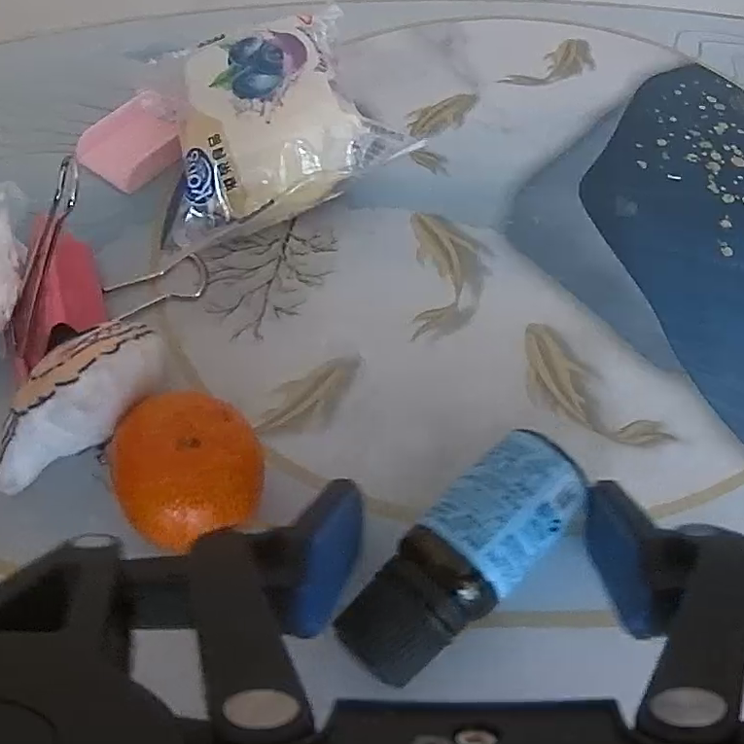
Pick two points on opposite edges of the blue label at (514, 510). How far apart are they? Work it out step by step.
True span ≈ 2.1 cm
Opposite edges: (470, 469), (551, 545)
Span in the image = √((551 - 470)² + (545 - 469)²) = 111 px
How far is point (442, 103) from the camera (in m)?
0.272
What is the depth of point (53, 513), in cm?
16.2
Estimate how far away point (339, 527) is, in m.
0.119
